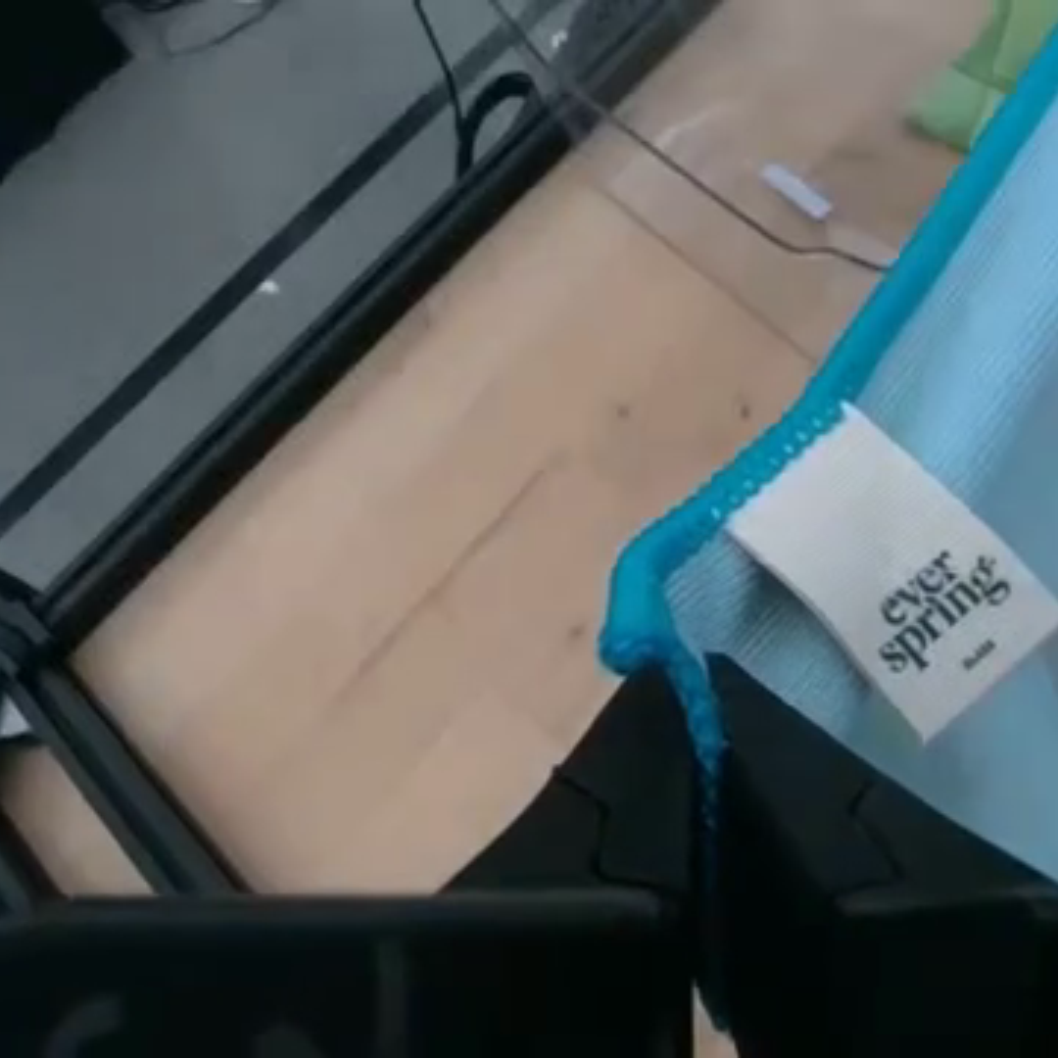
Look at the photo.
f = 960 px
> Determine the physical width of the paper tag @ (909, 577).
about 2.2 cm
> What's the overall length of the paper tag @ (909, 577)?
about 3.5 cm
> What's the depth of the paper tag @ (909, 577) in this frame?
about 11.1 cm
